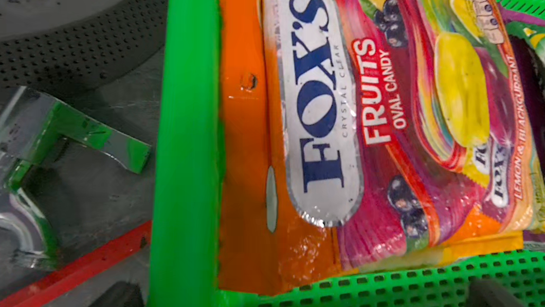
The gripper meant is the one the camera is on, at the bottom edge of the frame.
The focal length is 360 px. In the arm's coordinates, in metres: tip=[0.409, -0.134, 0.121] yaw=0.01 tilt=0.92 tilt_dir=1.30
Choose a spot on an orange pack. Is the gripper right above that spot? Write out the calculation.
Orange pack: pixel (381, 160)
Where the gripper would land: (264, 294)
Offset right in the picture ≈ 0.045 m
Offset up in the picture ≈ 0.047 m
Picture right, in the arm's axes = (cos(yaw), sin(yaw)) = (cos(0.01), sin(0.01)) = (1.000, 0.010)
Picture up, in the arm's axes = (-sin(yaw), cos(yaw)) = (-0.010, 1.000)
Move = offset right × picture right + offset up × picture up = 0.045 × (1.000, 0.010) + 0.047 × (-0.010, 1.000) = (0.045, 0.047) m
New position = tip + move = (0.409, -0.134) + (0.045, 0.047) = (0.454, -0.087) m
Distance to move = √(0.045² + 0.047²) = 0.065 m
Lined up (within 0.02 m)? 0.065 ≥ 0.02, so no
